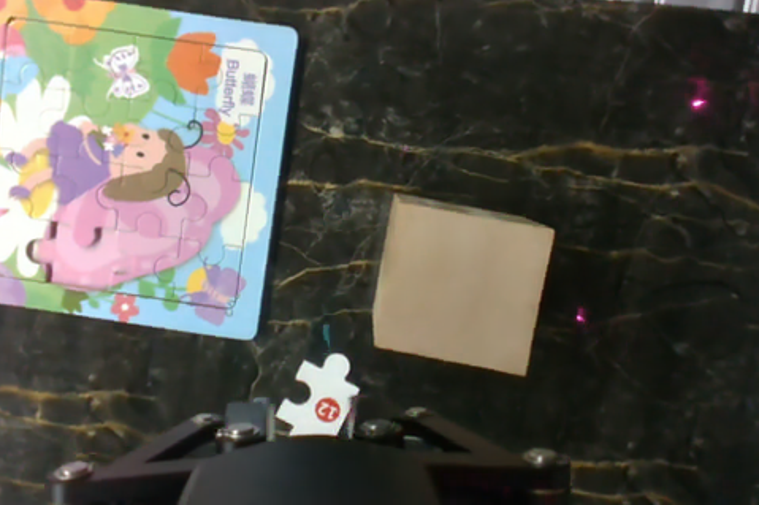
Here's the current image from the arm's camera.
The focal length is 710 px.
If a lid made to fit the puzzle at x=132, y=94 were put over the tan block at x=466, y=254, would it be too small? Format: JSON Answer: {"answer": "no"}
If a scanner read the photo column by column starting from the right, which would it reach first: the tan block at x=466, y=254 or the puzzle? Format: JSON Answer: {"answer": "the tan block"}
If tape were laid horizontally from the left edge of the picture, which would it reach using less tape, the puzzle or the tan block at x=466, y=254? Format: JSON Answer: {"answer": "the puzzle"}
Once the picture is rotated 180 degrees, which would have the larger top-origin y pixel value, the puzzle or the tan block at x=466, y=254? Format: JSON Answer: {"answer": "the puzzle"}
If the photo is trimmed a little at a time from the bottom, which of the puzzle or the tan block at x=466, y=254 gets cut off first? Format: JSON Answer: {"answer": "the tan block"}
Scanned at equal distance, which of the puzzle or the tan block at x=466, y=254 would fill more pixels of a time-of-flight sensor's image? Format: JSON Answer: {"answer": "the puzzle"}
